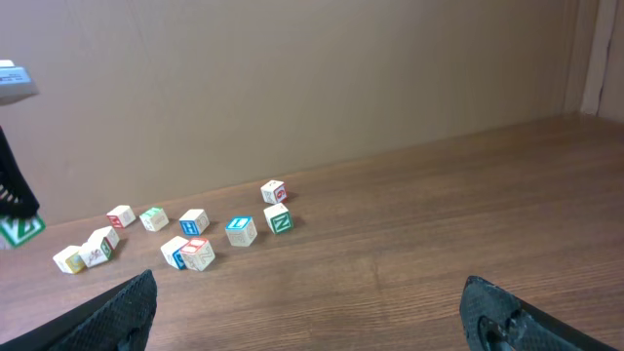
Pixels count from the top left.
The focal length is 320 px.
**Compute the lateral displacement of the airplane cube seen at (241,232) from the center of the fingertips.
(A) 3.8 in left
(B) 3.8 in right**
A

**Is the pale wooden cube seen at (170,249) less than 30 in from the gripper's fingertips?
(A) Yes
(B) No**
A

**In the approach direction, what's the distance between the fingertips and the airplane cube seen at (241,232)?
(A) 5.2 in
(B) 11.5 in**
B

